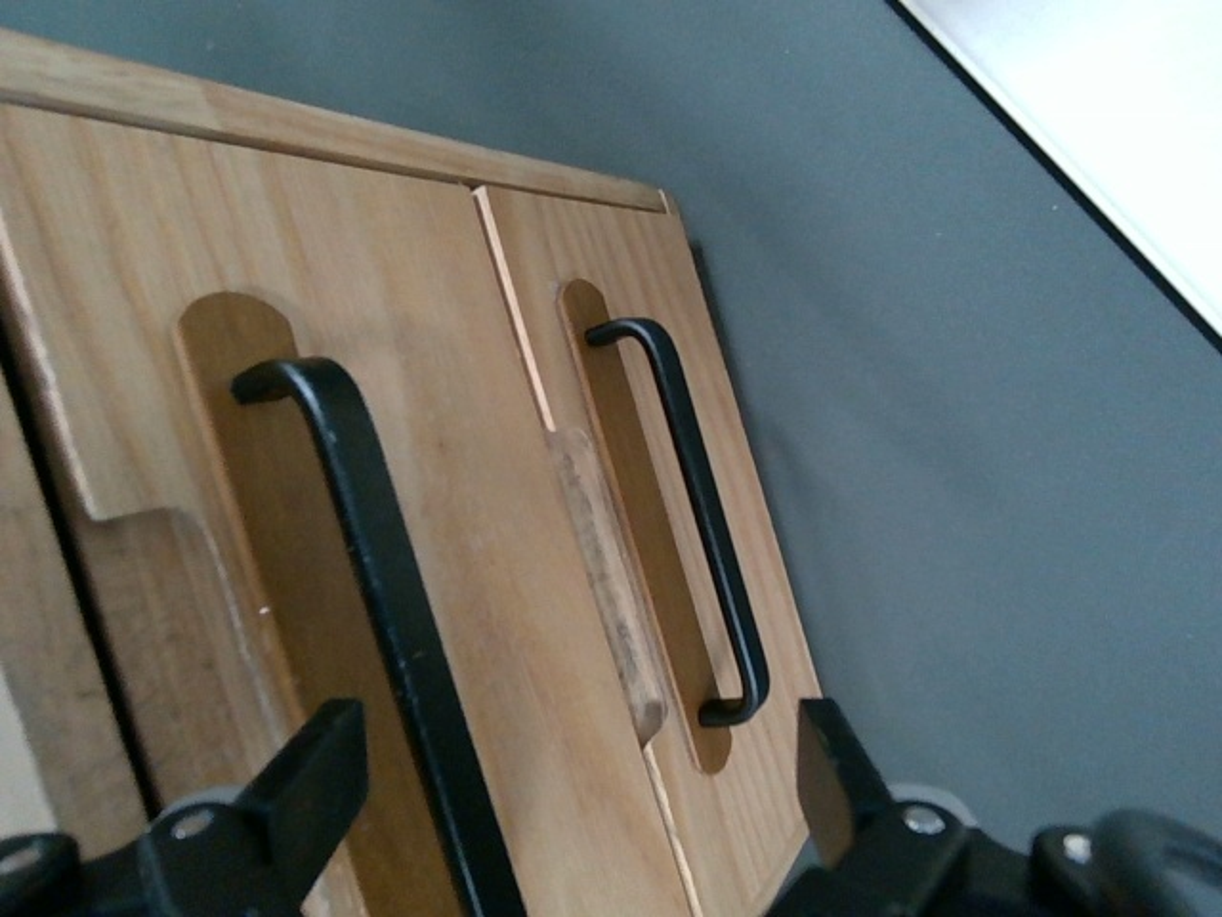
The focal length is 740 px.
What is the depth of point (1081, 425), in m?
0.325
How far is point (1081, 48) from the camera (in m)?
0.295
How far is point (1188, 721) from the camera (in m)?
0.327
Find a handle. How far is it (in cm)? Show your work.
Position in the image: (316, 383)
Endpoints: (281, 360), (514, 877)
Span in pixels = √((514 - 281)² + (877 - 360)²) = 567 px
Actual span ≈ 12.9 cm
Depth = focal length × actual span / span in pixels = 740 × 12.9 / 567 = 16.8 cm
